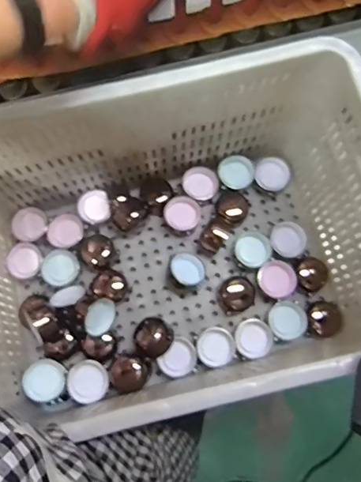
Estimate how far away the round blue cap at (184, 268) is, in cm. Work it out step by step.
Endpoints: (168, 270), (205, 270)
True span ≈ 5.8 cm
Span in pixels = 205 - 168 = 37 px
Focal length ≈ 470 px
Depth = focal length × true span / span in pixels = 470 × 5.8 / 37 = 73.7 cm
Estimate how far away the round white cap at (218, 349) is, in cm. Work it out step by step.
Endpoints: (216, 326), (215, 368)
True span ≈ 6.4 cm
Span in pixels = √((216 - 215)² + (368 - 326)²) = 42 px
Depth = focal length × true span / span in pixels = 470 × 6.4 / 42 = 71.6 cm
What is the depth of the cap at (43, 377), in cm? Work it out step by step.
Endpoints: (43, 358), (43, 403)
True span ≈ 6.5 cm
Span in pixels = 403 - 358 = 45 px
Depth = focal length × true span / span in pixels = 470 × 6.5 / 45 = 67.9 cm
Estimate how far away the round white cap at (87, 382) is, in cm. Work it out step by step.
Endpoints: (87, 359), (87, 404)
True span ≈ 6.4 cm
Span in pixels = 404 - 359 = 45 px
Depth = focal length × true span / span in pixels = 470 × 6.4 / 45 = 66.8 cm
